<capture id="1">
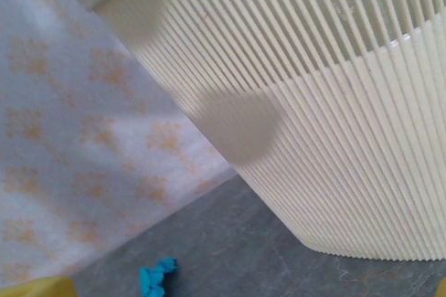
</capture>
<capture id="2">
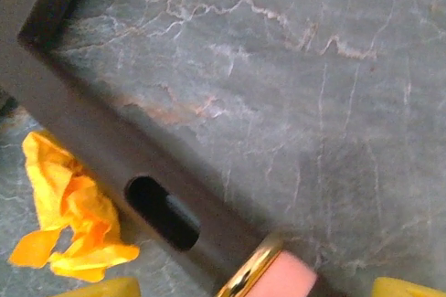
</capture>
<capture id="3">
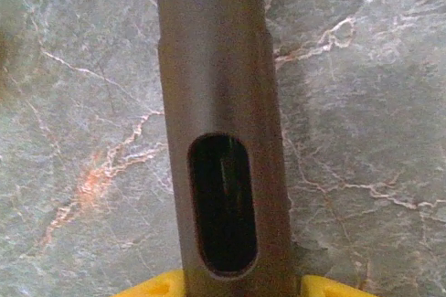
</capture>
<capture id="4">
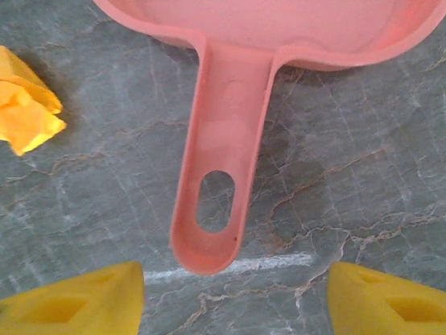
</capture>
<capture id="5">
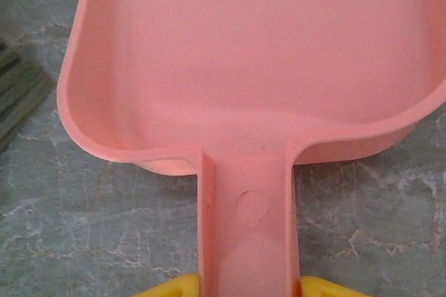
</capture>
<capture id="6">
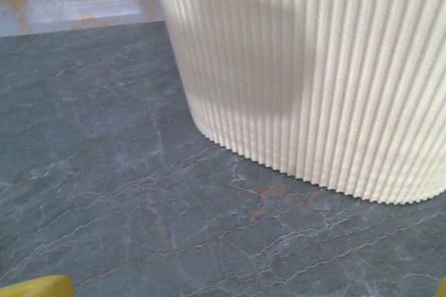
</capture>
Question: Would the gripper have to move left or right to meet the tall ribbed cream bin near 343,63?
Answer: Right

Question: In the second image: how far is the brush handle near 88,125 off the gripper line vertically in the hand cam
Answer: 1.3 inches up

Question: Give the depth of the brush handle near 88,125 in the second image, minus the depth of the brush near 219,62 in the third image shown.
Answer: 1.9 inches

